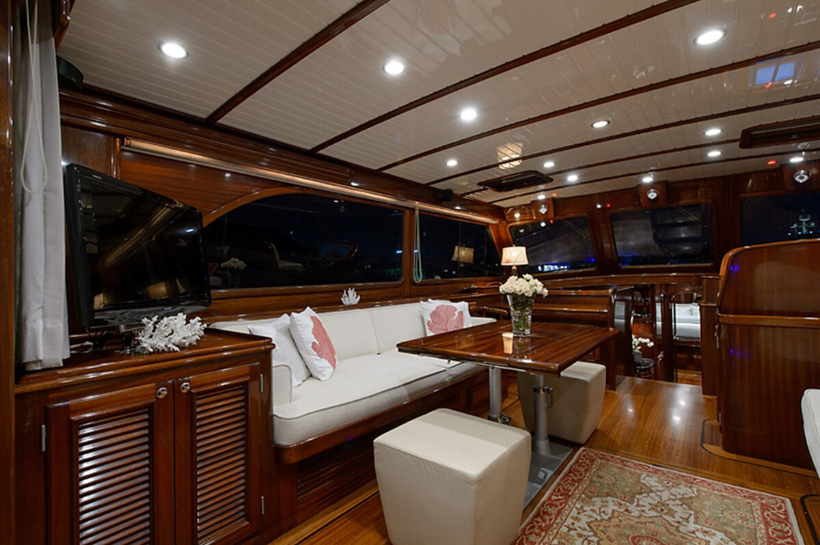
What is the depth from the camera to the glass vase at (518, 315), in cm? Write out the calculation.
Edges: (520, 295), (516, 336)
True span across the view ≈ 28.0 cm
Span in the image = √((520 - 516)² + (336 - 295)²) = 41 px
Focal length ≈ 370 px
Distance = focal length · true span / span in the image = 370 · 28.0 / 41 = 252.7 cm
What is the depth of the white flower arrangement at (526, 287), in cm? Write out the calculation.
Edges: (499, 286), (548, 290)
True span across the view ≈ 32.0 cm
Span in the image = √((548 - 499)² + (290 - 286)²) = 49 px
Distance = focal length · true span / span in the image = 370 · 32.0 / 49 = 241.6 cm
